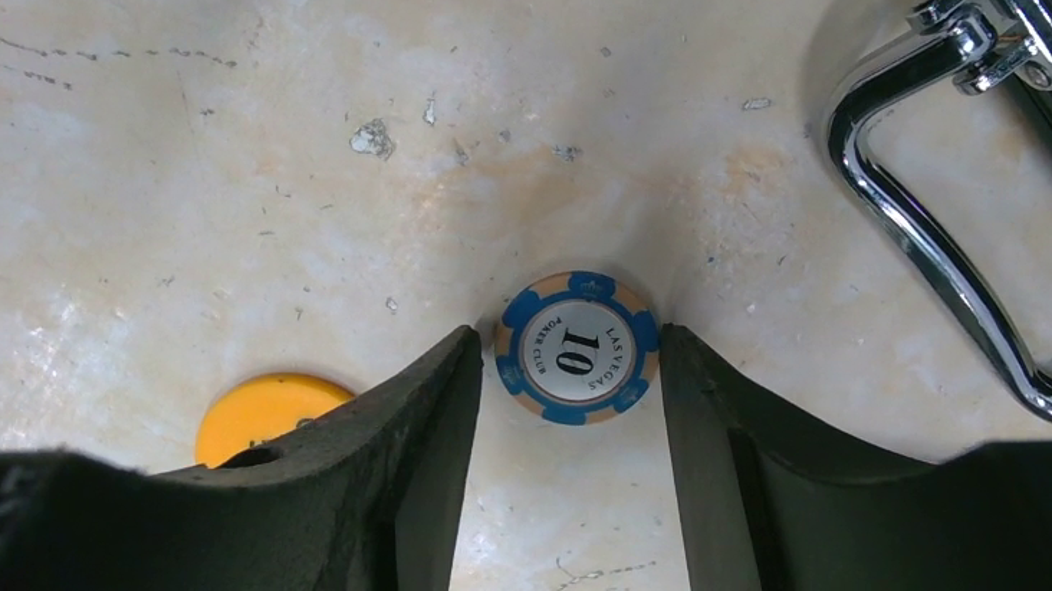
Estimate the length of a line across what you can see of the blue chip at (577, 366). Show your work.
Real span ≈ 3.8 cm
Edges: (577, 272), (577, 424)
Apparent span = 424 − 272 = 152 px
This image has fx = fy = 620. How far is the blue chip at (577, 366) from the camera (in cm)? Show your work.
Distance from the camera = focal length × real span ÷ apparent span = 620 × 3.8 ÷ 152 = 15.5 cm
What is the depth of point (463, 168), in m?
0.140
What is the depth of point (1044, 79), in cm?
10.6
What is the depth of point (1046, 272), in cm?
14.9
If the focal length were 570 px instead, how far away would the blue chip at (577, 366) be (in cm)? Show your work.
Distance from the camera = focal length × real span ÷ apparent span = 570 × 3.8 ÷ 152 = 14.2 cm
